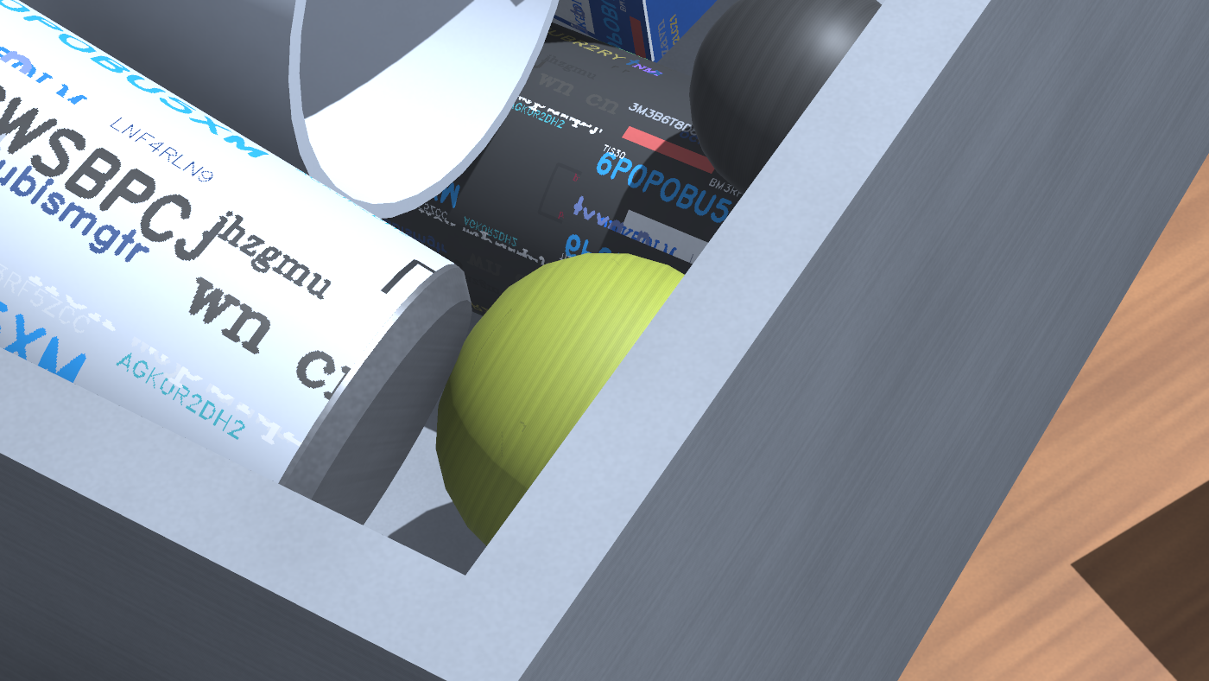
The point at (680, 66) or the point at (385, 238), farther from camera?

point at (680, 66)

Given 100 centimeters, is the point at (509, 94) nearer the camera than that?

Yes.

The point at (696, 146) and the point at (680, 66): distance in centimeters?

10.3

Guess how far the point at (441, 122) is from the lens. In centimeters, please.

47.4

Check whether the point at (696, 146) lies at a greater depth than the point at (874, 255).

Yes.

